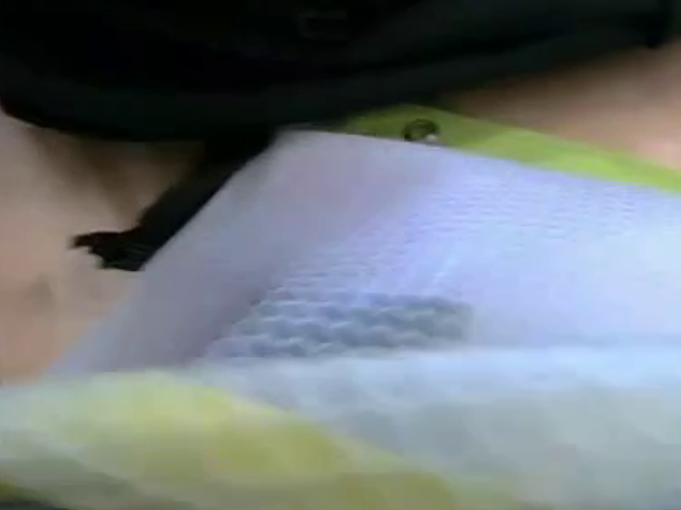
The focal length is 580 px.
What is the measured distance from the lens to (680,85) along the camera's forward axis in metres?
0.230

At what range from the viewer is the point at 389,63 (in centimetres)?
21.4

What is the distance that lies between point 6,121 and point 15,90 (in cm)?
6.6

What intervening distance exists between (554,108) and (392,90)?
6.3cm

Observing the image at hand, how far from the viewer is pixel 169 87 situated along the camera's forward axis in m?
0.214

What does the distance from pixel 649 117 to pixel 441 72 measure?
0.255 ft

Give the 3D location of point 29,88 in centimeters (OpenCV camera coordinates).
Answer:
(-12.0, -6.4, 21.6)

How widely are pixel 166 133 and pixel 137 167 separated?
0.089 feet

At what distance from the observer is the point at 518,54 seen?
219 millimetres

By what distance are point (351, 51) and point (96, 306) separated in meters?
0.130

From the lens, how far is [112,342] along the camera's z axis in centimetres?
18.7

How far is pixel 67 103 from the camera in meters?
0.216

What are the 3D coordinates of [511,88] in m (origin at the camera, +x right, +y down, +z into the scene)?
(0.067, -0.065, 0.238)

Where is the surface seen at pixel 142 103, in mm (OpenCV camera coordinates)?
(-75, -57, 216)

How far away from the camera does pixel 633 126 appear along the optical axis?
221mm

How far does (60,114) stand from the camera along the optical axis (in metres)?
0.220

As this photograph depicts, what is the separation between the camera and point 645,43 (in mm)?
229

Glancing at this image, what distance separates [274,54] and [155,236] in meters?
0.079
